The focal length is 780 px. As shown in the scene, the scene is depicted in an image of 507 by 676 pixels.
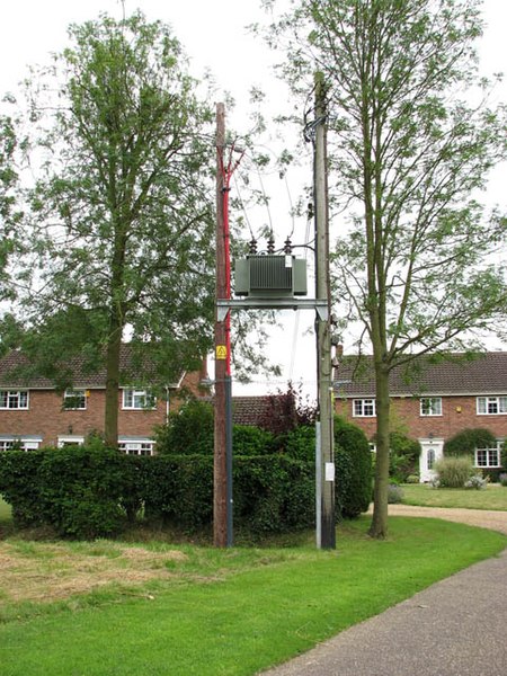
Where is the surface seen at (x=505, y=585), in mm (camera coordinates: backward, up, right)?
(-11023, -3498, 3562)

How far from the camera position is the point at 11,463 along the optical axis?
17328 millimetres

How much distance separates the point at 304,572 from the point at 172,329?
7.86 meters

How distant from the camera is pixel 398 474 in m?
42.0

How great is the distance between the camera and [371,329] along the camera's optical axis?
18.0 m

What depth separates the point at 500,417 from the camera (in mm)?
45781

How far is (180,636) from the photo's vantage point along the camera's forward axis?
7293 mm

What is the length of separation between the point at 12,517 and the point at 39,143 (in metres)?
8.79

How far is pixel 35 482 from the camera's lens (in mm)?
17078

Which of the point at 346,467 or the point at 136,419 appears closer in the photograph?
the point at 346,467

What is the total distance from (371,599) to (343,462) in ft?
27.2

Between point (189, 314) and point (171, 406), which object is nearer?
point (189, 314)

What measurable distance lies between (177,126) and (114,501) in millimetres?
8815

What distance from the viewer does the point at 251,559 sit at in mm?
13242

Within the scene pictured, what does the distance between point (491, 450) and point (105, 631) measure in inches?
1605

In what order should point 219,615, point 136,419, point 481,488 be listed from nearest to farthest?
point 219,615 < point 481,488 < point 136,419

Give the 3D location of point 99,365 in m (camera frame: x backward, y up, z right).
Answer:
(-17.14, -0.61, -3.38)

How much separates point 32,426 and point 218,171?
1198 inches

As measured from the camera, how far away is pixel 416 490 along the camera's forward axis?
34375mm

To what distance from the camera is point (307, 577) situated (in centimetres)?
1113

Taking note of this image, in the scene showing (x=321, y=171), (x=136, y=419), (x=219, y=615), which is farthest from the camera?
(x=136, y=419)

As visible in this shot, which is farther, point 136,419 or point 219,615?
point 136,419

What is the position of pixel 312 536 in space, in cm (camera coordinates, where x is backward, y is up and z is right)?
(-1609, -411, 122)
